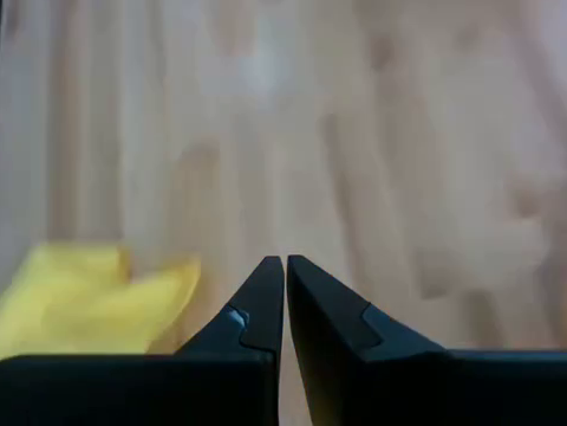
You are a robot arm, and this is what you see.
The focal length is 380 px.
Query: Find a loose yellow towel and give the pixel. Answer 'unknown' if you can't see it.
Result: (73, 295)
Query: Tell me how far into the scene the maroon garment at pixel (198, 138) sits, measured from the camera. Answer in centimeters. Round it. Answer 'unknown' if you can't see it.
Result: unknown
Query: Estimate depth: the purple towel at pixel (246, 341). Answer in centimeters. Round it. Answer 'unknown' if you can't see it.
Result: unknown
